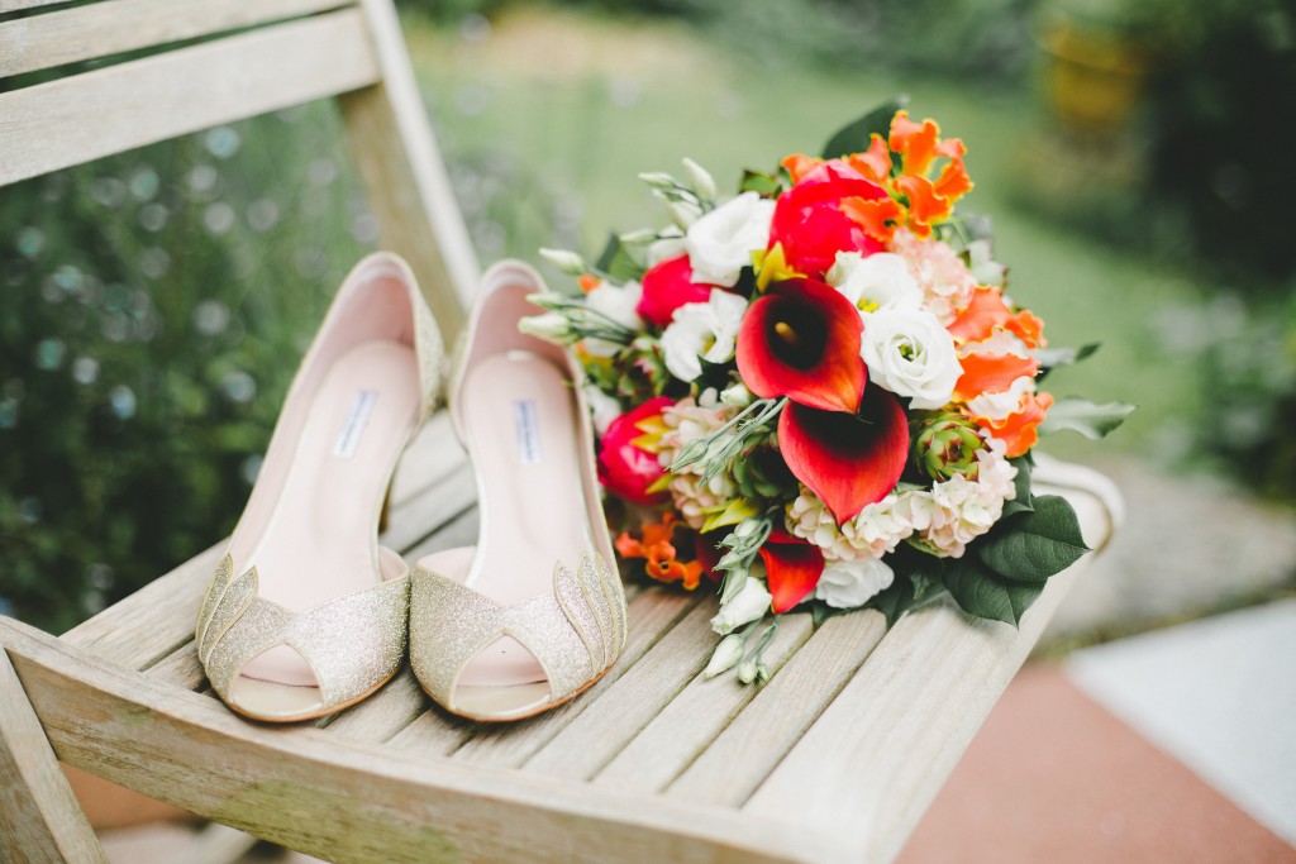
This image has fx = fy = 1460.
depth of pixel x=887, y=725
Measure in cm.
Pixel x=887, y=725 appears at a camera distance of 65.4cm.
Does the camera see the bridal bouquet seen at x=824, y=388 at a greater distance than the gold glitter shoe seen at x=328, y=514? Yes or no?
no
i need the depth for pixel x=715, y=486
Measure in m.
In camera coordinates, pixel x=715, y=486 has a depth of 0.707m.
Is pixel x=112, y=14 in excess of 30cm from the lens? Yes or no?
yes
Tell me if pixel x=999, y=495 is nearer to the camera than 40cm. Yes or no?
no
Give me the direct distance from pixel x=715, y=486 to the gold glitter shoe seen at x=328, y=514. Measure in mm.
distance from pixel x=715, y=486 to the gold glitter shoe seen at x=328, y=514 is roughly 218mm
